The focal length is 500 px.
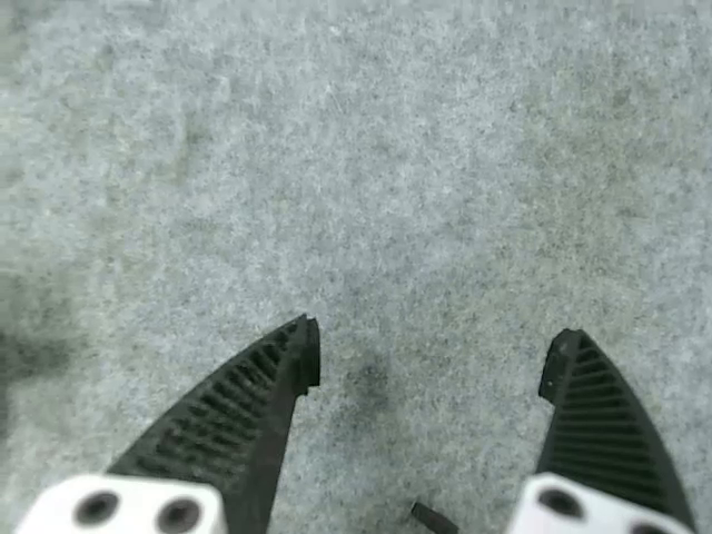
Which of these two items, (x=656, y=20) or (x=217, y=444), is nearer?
(x=217, y=444)

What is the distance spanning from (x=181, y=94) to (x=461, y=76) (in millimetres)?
79

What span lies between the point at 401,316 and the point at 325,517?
5.6 centimetres

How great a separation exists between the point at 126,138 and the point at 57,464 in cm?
8.8

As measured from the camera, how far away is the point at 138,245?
0.452ft

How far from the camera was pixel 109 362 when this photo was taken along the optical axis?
0.442 feet

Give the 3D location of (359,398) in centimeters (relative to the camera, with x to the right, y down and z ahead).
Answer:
(0.3, 3.8, 13.7)

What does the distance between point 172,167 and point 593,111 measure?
12.1cm

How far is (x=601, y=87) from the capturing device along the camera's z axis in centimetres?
14.9

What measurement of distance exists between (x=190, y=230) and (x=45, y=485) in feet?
0.248

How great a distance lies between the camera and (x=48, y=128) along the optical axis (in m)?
0.139

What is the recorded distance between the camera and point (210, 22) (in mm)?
143

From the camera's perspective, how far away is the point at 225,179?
0.461 ft

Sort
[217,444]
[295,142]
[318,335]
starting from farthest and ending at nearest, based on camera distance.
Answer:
[295,142]
[318,335]
[217,444]

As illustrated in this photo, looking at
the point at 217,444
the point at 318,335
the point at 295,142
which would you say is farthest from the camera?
the point at 295,142

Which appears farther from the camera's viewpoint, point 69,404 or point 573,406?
point 69,404

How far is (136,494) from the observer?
74 mm

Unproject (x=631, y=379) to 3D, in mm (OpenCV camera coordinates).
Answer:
(79, 34, 143)

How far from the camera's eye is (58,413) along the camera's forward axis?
0.133 m

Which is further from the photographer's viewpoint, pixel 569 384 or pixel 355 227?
pixel 355 227

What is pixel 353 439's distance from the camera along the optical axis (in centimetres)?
13.6

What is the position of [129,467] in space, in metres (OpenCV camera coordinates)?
(-0.036, 0.034, 0.083)
